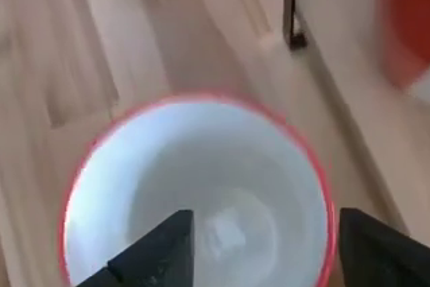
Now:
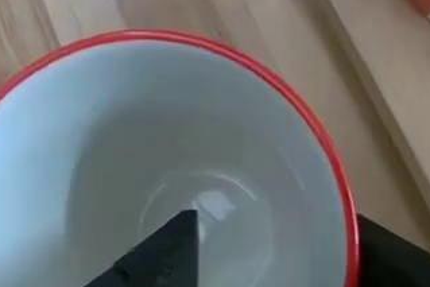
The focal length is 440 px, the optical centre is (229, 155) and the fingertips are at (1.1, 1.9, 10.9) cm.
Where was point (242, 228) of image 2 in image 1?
[256, 236]
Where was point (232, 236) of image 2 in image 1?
[249, 242]
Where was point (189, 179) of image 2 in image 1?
[219, 200]
